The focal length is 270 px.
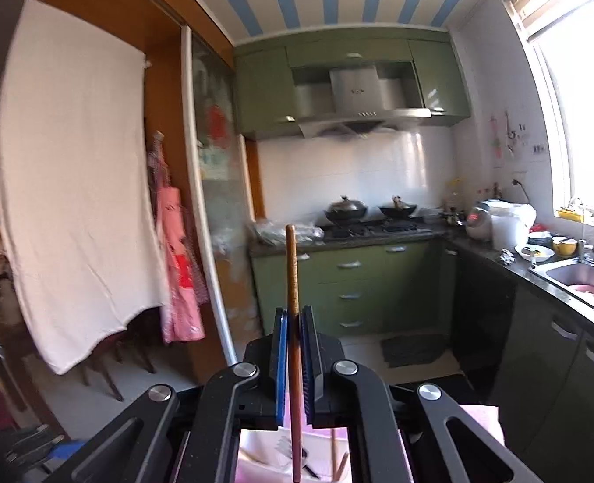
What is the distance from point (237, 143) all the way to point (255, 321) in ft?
4.217

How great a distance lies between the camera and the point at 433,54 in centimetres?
152.6

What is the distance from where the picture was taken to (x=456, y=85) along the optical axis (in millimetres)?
1552

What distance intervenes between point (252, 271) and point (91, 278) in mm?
1175

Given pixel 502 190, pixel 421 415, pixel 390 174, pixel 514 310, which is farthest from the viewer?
pixel 390 174

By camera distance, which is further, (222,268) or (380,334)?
(380,334)

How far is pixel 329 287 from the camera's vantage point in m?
1.816

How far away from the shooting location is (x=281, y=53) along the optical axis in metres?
1.687

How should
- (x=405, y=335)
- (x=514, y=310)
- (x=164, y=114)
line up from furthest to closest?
(x=405, y=335) > (x=164, y=114) > (x=514, y=310)

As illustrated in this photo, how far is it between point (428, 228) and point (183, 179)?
161.1cm

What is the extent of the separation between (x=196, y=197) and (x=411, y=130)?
1.857 metres

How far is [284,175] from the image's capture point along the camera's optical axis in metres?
2.247

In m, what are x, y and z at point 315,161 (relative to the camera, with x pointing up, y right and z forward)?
(0.669, 0.154, 2.195)

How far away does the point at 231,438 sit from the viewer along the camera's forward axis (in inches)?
2.14

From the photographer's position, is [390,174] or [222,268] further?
[390,174]

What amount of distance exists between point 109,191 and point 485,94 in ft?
7.881

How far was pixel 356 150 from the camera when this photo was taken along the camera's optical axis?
84.30 inches

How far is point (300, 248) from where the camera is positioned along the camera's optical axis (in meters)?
1.803

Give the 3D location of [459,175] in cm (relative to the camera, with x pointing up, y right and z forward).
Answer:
(58.3, 140.3, 198.4)

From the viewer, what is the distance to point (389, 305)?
1.788 metres

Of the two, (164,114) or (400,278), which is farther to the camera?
(400,278)

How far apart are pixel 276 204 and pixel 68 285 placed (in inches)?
69.77

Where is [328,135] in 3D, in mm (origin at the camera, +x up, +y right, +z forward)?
(895, 266, 2146)
